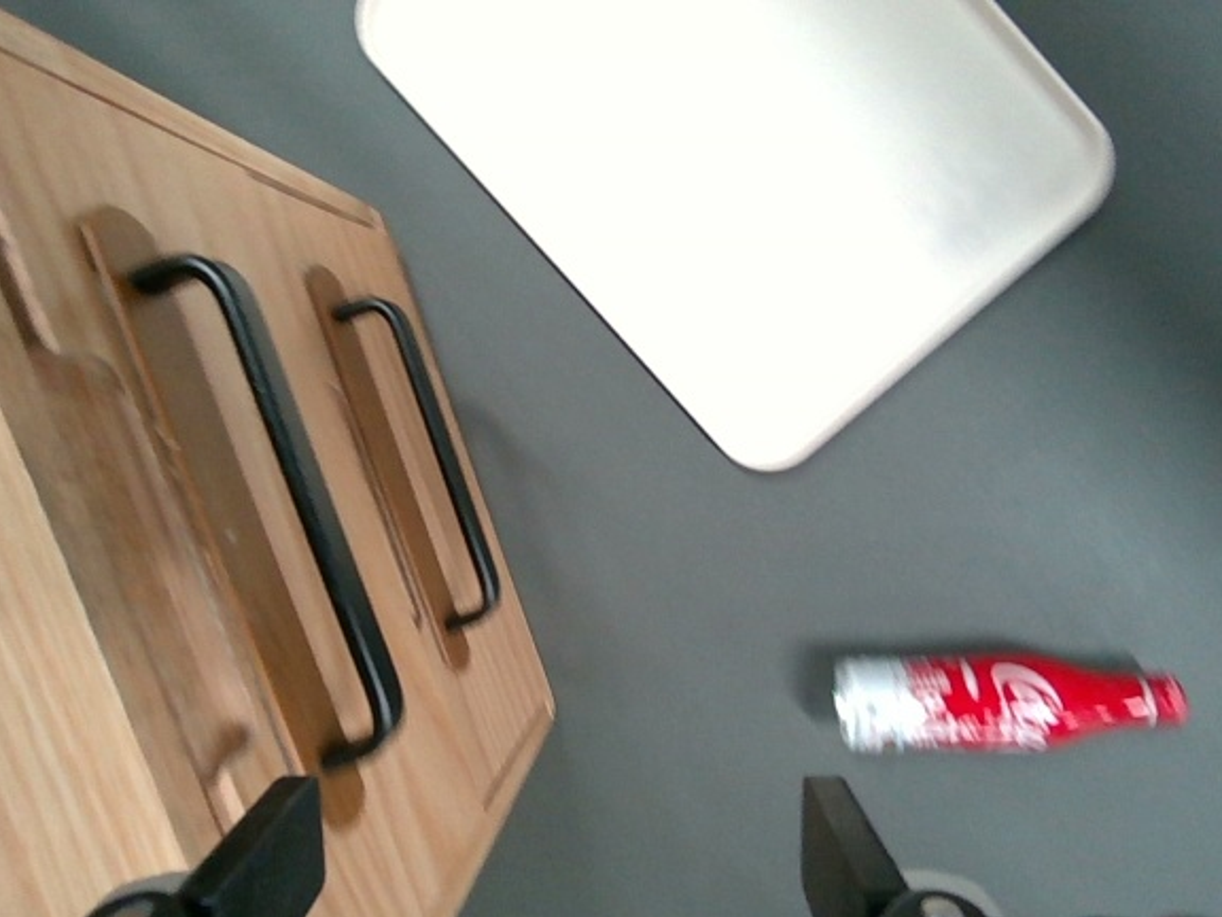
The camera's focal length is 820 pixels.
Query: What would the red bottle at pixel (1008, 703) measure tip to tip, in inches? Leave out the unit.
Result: 8
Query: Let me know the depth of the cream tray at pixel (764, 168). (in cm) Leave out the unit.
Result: 48
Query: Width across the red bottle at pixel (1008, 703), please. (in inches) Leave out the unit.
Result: 2
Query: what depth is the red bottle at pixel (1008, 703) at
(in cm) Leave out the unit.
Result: 46
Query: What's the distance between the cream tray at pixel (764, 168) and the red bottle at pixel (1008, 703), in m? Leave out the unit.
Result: 0.34
